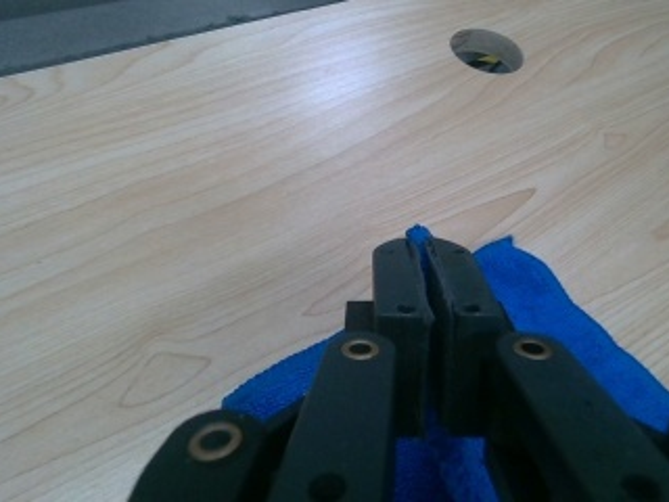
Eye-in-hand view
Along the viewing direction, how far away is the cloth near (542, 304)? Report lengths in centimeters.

18.2

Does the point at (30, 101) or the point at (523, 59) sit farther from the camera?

point at (523, 59)

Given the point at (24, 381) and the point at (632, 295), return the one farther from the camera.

point at (632, 295)

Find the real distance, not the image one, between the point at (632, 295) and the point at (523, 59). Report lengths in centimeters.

17.4

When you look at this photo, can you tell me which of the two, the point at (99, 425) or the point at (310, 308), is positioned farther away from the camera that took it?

point at (310, 308)

